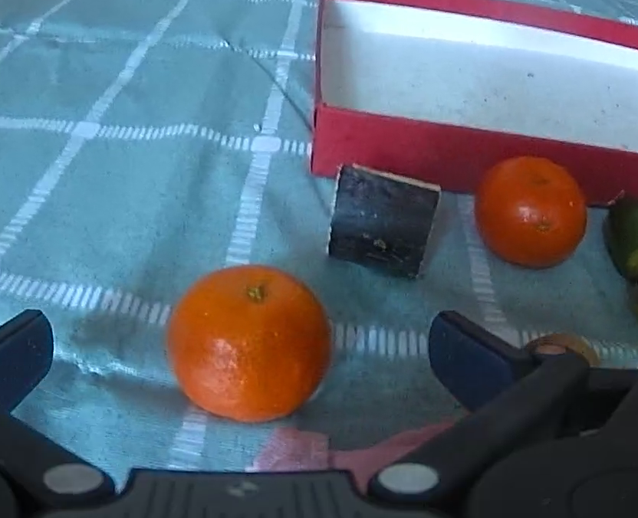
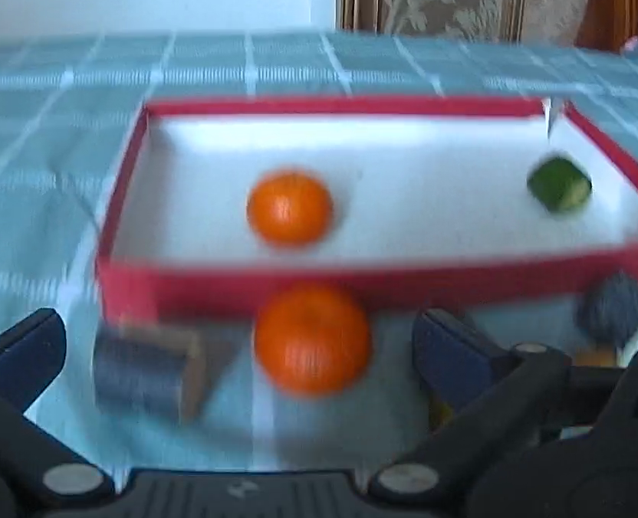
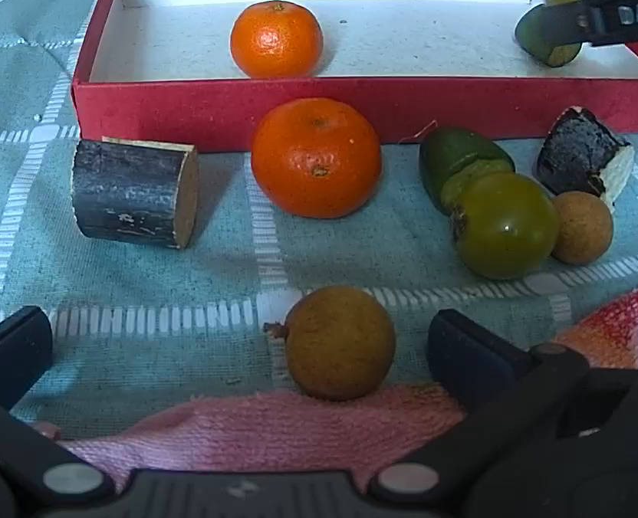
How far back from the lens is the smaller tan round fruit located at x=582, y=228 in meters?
about 0.177m

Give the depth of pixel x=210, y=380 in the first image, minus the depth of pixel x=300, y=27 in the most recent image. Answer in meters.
-0.104m

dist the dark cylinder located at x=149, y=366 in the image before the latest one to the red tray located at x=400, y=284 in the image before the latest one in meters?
about 0.108m

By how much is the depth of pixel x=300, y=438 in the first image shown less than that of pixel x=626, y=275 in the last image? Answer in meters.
0.049m

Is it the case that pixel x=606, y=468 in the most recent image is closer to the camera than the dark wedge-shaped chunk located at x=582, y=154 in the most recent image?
yes

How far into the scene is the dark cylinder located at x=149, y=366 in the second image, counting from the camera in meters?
about 0.182m

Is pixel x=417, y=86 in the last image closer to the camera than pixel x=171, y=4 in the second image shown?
yes

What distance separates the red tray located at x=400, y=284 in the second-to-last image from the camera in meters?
about 0.237m

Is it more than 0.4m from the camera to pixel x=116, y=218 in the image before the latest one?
no

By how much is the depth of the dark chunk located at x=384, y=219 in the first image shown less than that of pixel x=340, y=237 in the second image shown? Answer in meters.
0.121m

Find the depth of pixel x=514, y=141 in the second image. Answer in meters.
about 0.414m

